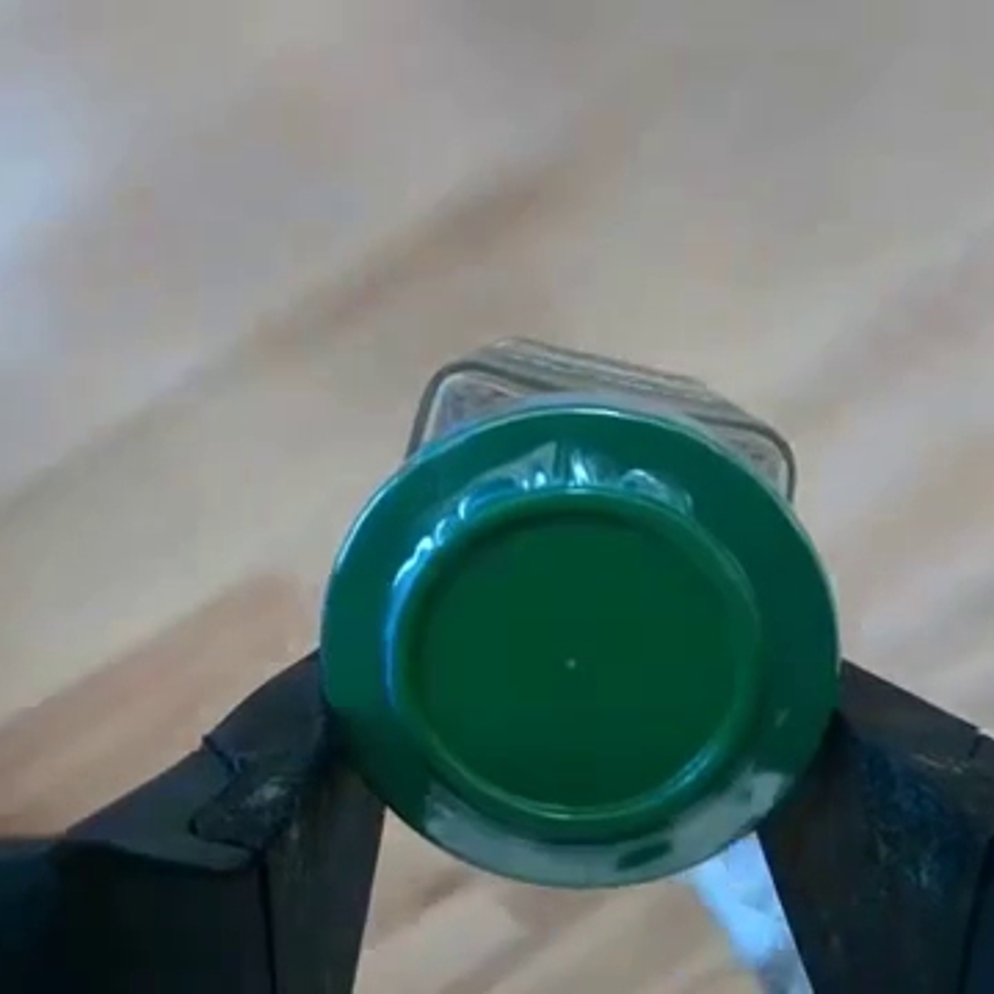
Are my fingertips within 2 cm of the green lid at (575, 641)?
no

